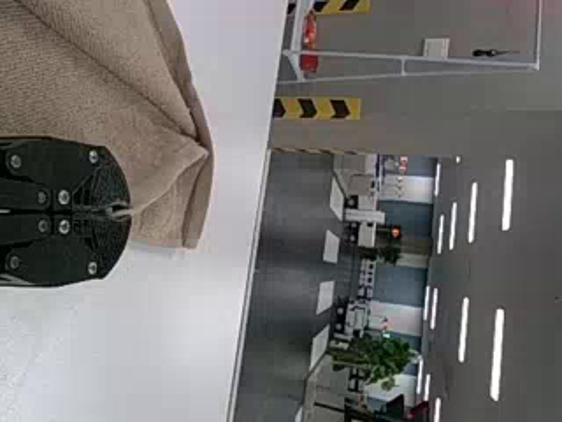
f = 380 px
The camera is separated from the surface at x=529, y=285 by 15.7 feet.
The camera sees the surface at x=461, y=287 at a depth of 28.1 feet.
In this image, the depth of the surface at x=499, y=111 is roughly 6.4 feet.
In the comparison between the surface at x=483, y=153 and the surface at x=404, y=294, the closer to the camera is the surface at x=483, y=153.
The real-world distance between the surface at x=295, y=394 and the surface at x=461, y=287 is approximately 16.3 feet.
